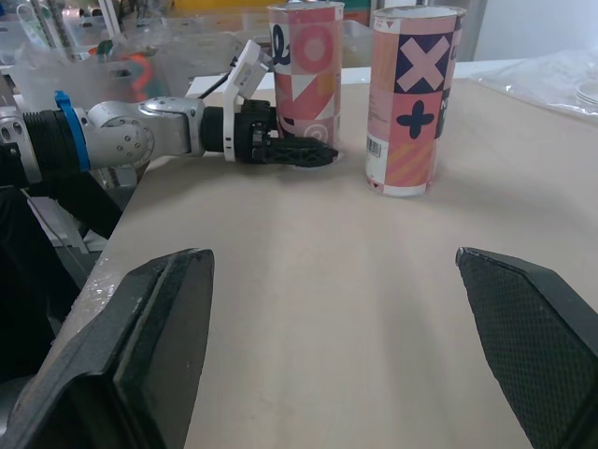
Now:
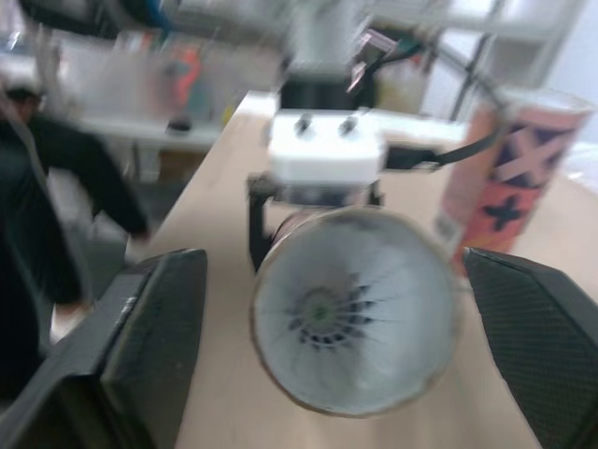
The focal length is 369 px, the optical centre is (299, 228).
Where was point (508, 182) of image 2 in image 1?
[411, 92]
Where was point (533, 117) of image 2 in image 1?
[414, 27]
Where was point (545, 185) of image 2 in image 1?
[444, 87]
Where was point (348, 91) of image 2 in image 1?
moved
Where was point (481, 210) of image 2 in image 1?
[396, 123]
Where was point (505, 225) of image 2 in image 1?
[419, 131]
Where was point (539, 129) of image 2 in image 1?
[422, 37]
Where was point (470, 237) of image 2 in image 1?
[394, 149]
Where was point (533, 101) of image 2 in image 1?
[411, 13]
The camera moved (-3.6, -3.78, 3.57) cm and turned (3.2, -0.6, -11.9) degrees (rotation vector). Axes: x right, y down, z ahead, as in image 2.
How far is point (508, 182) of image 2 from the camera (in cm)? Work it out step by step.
In image 1: (411, 92)
Lens distortion: small
Without the rotation = (411, 92) rotated by (-3.2, 0.6, 11.9) degrees = (437, 140)
Disparity in x = 437 − 508 = -71 px
Pixels from centre = 437 − 299 = 138 px
Depth = (focal length × move right − pixels from centre × move ahead) / disparity = (369 × (-3.6) − 138 × 3.57) / (-71) = (-1328.4 − 492.66) / (-71) = -1821.06 / (-71) = 25.6 cm
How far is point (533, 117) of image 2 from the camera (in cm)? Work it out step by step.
In image 1: (414, 27)
Lens distortion: small
Without the rotation = (414, 27) rotated by (-3.2, 0.6, 11.9) degrees = (451, 80)
Disparity in x = 451 − 533 = -82 px
Pixels from centre = 451 − 299 = 152 px
Depth = (focal length × move right − pixels from centre × move ahead) / disparity = (369 × (-3.6) − 152 × 3.57) / (-82) = (-1328.4 − 542.64) / (-82) = -1871.04 / (-82) = 22.8 cm
